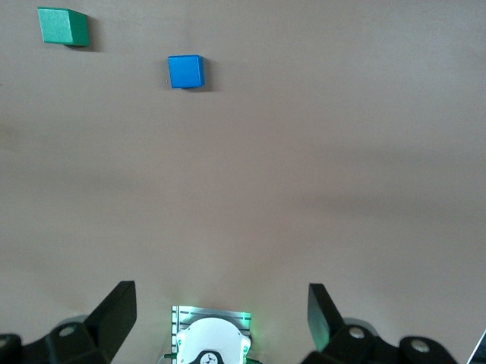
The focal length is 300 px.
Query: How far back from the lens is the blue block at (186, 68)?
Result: 474 millimeters
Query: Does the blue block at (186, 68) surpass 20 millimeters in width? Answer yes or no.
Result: Yes
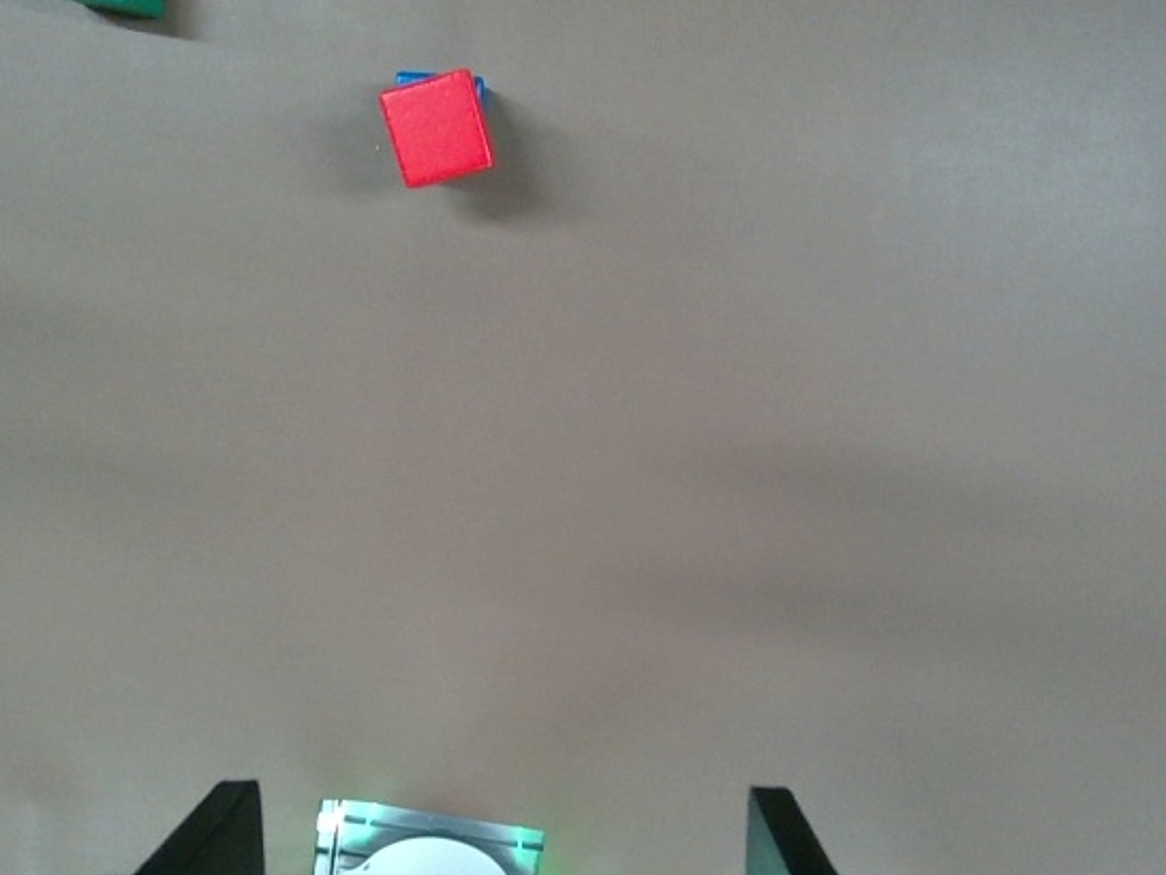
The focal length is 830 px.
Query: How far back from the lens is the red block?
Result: 442 millimeters
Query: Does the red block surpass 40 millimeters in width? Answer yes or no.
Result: Yes
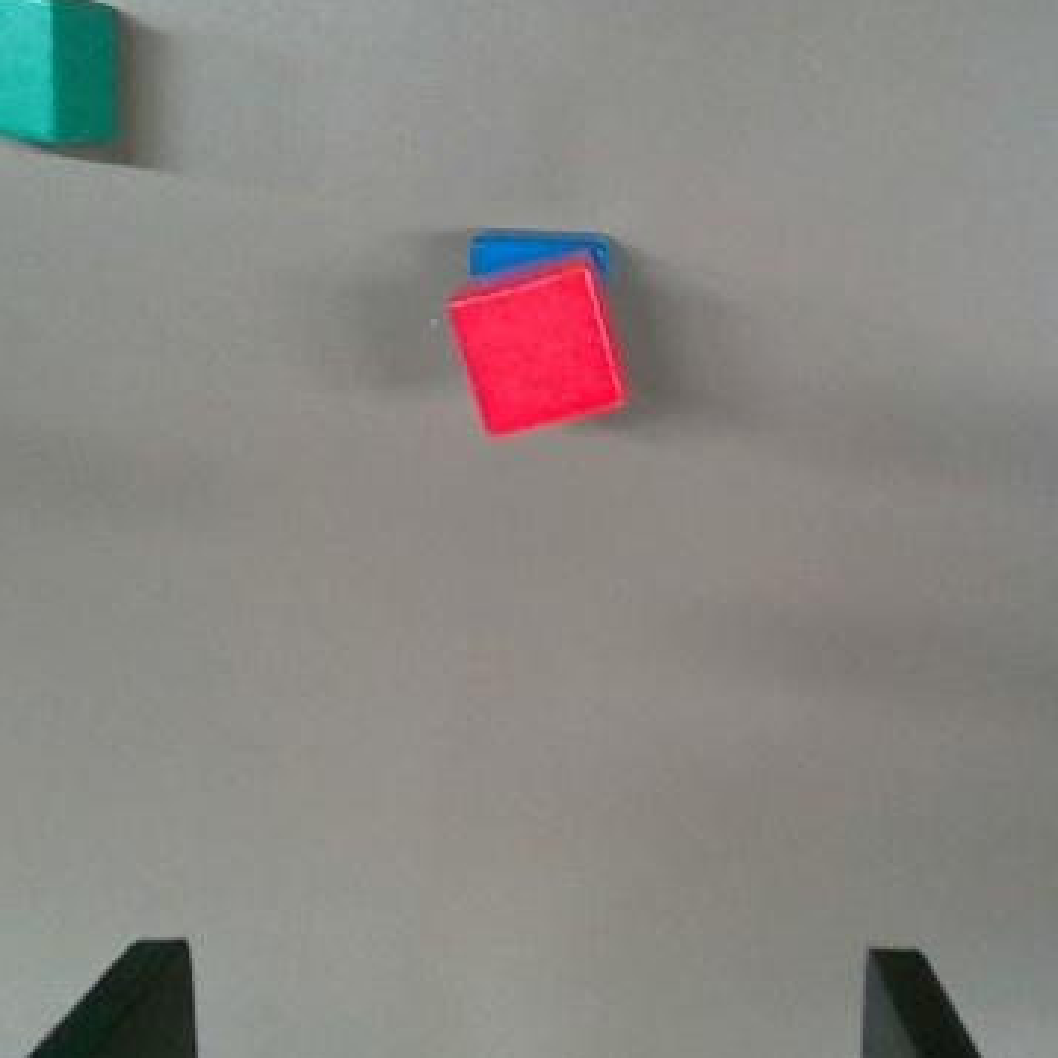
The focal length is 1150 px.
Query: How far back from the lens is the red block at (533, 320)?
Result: 387 millimeters
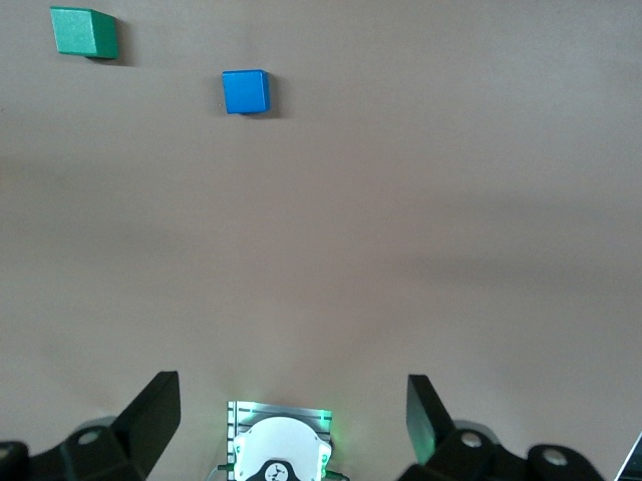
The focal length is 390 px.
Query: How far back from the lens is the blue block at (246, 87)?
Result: 475 millimeters
